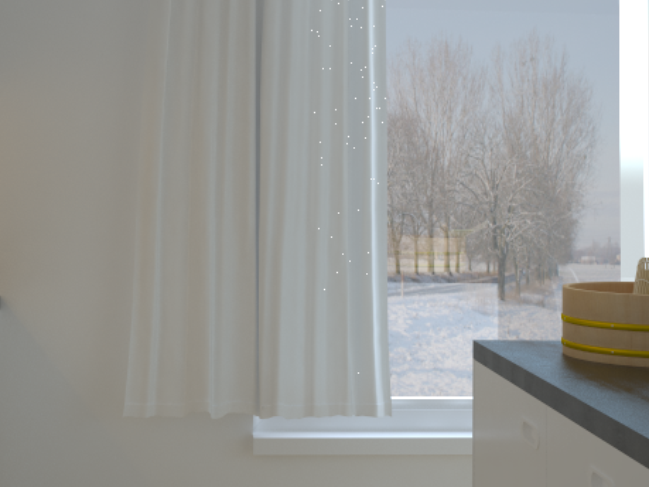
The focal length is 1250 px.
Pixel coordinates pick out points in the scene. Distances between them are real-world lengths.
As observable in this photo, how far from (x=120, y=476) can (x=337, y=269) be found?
34.8 inches

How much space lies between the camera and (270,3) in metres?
3.71

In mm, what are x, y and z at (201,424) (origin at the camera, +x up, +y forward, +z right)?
(-532, 3839, -368)

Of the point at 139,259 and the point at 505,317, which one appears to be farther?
the point at 505,317

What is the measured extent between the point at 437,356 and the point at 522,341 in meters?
1.16

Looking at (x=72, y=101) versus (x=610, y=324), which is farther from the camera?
(x=72, y=101)

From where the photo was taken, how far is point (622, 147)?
13.2 ft

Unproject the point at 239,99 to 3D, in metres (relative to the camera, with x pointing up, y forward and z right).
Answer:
(0.43, 3.74, -0.26)

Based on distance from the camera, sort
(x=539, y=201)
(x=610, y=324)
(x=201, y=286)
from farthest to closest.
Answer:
(x=539, y=201) > (x=201, y=286) > (x=610, y=324)

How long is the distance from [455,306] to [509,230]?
0.97 ft

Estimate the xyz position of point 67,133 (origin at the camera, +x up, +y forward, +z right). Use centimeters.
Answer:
(33, 376, -78)

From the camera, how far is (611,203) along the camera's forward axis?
13.2 feet

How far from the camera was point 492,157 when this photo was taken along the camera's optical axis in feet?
13.1

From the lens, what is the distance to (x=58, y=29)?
3.74 m

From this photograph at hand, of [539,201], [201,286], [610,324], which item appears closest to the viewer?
[610,324]

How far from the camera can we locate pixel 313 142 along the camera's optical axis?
3.74 metres

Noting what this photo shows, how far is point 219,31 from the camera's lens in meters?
3.72

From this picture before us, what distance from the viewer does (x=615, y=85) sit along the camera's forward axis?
13.2 feet

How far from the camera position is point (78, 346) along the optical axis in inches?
149

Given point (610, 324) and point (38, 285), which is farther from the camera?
point (38, 285)

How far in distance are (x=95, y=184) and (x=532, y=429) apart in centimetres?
181

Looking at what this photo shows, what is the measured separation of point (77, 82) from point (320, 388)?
3.82 ft

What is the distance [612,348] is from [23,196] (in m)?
1.96
